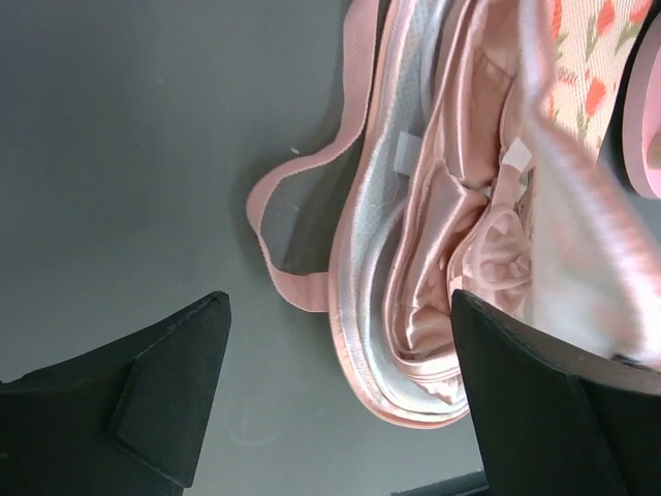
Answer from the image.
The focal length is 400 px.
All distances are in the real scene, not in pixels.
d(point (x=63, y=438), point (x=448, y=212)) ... 7 in
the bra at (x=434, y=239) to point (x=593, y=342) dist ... 3 in
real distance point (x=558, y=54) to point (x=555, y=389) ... 8 in
